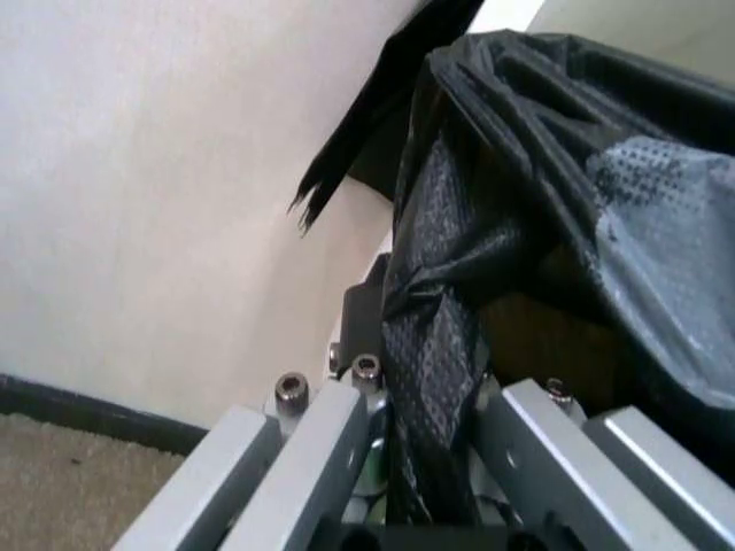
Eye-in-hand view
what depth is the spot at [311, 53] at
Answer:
It's about 26.2 cm away.
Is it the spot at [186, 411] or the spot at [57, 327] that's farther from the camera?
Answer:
The spot at [186, 411], I'd say.
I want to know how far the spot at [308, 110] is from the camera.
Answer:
28.5 cm or so.
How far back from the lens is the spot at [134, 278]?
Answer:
35.6 cm from the camera.
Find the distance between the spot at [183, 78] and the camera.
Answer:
26.2 cm.
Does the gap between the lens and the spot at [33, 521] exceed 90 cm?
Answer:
Nope
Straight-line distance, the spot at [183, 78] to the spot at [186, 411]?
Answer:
33.3 cm or so.
